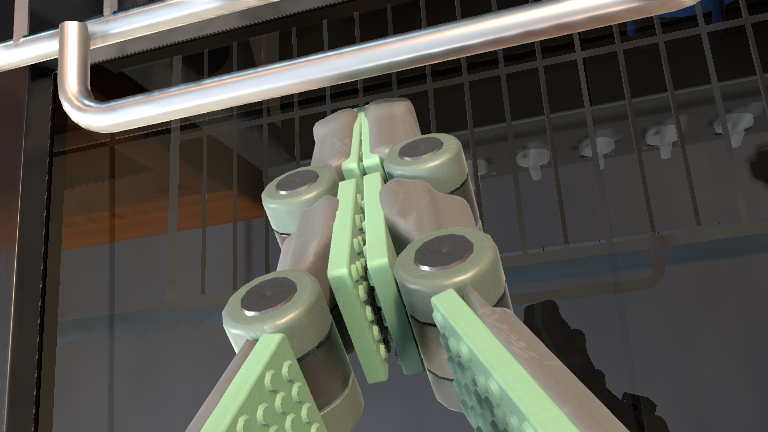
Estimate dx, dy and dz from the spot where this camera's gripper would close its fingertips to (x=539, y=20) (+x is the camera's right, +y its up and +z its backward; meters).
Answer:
(0.035, 0.033, 0.015)

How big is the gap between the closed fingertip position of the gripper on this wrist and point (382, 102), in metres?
0.019

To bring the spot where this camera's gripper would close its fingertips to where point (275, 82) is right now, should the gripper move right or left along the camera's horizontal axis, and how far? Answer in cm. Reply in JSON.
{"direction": "left", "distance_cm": 2.3}

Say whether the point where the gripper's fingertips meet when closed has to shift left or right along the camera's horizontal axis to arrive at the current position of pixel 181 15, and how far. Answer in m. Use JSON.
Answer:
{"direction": "left", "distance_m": 0.051}

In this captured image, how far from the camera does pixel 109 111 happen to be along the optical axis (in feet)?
0.606

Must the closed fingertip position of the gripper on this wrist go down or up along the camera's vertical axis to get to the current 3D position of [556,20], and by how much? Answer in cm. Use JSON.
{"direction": "up", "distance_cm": 3.3}

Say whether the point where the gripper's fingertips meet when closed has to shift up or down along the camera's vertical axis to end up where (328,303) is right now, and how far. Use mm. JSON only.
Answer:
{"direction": "down", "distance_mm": 23}

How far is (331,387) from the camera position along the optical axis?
0.115 metres

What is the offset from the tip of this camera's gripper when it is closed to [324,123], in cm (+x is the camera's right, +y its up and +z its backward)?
(-1.2, 1.4, -0.4)

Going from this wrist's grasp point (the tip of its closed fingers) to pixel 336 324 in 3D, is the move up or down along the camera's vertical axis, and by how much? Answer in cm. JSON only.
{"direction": "down", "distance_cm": 2.7}

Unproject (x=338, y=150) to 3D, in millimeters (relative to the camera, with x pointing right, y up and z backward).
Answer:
(-10, 14, -157)

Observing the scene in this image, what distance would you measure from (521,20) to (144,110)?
93 millimetres

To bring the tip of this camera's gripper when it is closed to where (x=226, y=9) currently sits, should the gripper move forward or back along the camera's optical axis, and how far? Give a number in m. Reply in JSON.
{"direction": "forward", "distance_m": 0.019}

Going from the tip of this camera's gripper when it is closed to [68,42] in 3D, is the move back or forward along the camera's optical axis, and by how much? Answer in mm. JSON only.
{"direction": "forward", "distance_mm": 24}

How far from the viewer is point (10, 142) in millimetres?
439

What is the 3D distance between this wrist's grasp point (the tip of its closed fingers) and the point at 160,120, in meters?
0.058

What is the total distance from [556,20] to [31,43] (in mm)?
143

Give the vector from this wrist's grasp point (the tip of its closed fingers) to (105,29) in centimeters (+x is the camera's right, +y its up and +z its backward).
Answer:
(-7.3, 4.2, -2.7)

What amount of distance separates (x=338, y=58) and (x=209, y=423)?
0.098 metres

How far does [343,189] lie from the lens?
0.142 meters
